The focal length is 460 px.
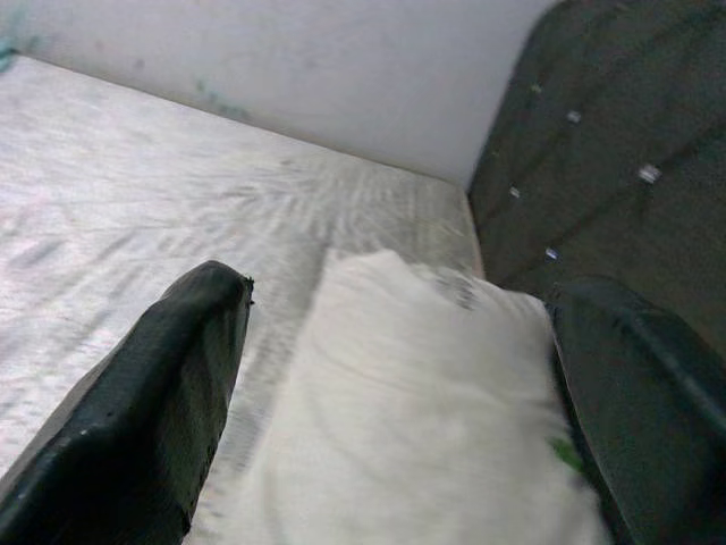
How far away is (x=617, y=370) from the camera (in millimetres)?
77

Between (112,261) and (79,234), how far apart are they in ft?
0.294

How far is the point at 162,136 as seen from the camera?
3.650ft

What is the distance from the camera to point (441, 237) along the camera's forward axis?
3.371 feet

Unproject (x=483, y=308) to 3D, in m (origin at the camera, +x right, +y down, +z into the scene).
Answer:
(0.145, 0.048, 0.552)

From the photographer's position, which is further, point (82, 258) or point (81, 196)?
point (81, 196)

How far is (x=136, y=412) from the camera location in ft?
0.188

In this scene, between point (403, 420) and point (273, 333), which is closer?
point (403, 420)

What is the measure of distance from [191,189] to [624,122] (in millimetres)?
763

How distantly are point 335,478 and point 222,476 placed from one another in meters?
0.188

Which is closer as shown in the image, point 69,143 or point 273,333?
point 273,333

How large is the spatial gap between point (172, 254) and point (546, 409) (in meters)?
0.589

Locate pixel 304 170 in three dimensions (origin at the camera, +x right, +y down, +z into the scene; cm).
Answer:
(-14.3, -24.0, 114.8)

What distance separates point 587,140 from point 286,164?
0.718m

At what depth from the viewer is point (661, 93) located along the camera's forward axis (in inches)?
20.25

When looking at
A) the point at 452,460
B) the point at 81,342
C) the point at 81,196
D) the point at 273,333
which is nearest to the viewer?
the point at 452,460

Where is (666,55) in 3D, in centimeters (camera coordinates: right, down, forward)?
(35.2, -24.6, 53.5)

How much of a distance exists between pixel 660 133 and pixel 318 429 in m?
0.465

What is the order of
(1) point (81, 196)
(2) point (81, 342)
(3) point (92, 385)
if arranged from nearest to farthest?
1. (3) point (92, 385)
2. (2) point (81, 342)
3. (1) point (81, 196)

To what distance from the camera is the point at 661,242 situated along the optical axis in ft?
1.453

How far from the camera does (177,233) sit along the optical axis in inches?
31.43

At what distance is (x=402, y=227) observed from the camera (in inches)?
40.35

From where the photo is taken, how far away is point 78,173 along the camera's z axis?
2.894 feet
